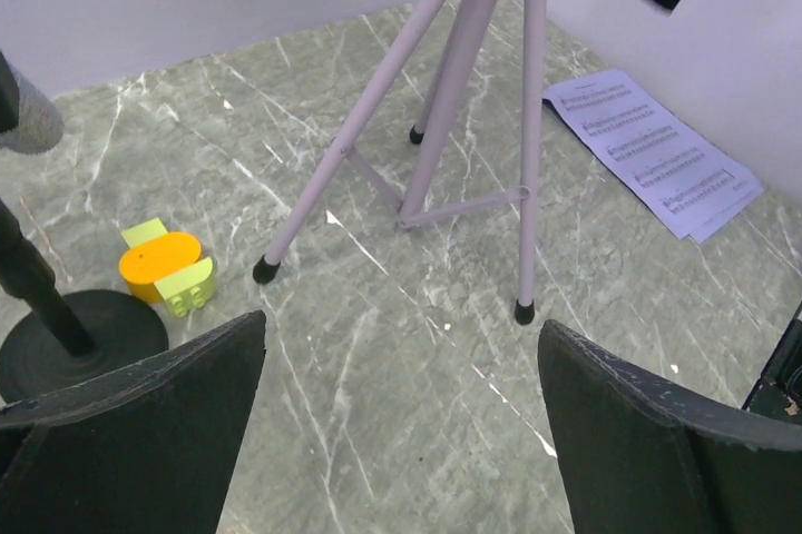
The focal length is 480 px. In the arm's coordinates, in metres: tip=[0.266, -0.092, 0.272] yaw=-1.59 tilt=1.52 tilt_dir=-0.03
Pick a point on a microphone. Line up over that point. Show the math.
Microphone: pixel (36, 136)
Spot straight below the gripper: (339, 494)
Error right in the picture ≈ -0.204 m
Error up in the picture ≈ 0.149 m
Picture right, in the arm's axes = (cos(yaw), sin(yaw)) = (cos(-1.59), sin(-1.59)) = (-0.019, -1.000)
Picture up, in the arm's axes = (-sin(yaw), cos(yaw)) = (1.000, -0.019)
Move = error right × picture right + error up × picture up = -0.204 × (-0.019, -1.000) + 0.149 × (1.000, -0.019) = (0.153, 0.201) m
New position = tip + move = (0.266, -0.092) + (0.153, 0.201) = (0.419, 0.109) m
Distance to move = √(0.153² + 0.201²) = 0.253 m
Lined up before the move (within 0.02 m)? 0.253 ≥ 0.02, so no
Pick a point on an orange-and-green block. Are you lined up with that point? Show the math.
Orange-and-green block: pixel (166, 273)
Spot straight below the gripper: (339, 494)
Error right in the picture ≈ -0.158 m
Error up in the picture ≈ 0.149 m
Picture right, in the arm's axes = (cos(yaw), sin(yaw)) = (cos(-1.59), sin(-1.59)) = (-0.019, -1.000)
Picture up, in the arm's axes = (-sin(yaw), cos(yaw)) = (1.000, -0.019)
Move = error right × picture right + error up × picture up = -0.158 × (-0.019, -1.000) + 0.149 × (1.000, -0.019) = (0.152, 0.155) m
New position = tip + move = (0.266, -0.092) + (0.152, 0.155) = (0.418, 0.063) m
Distance to move = √(0.152² + 0.155²) = 0.217 m
Lined up (within 0.02 m)? 0.217 ≥ 0.02, so no
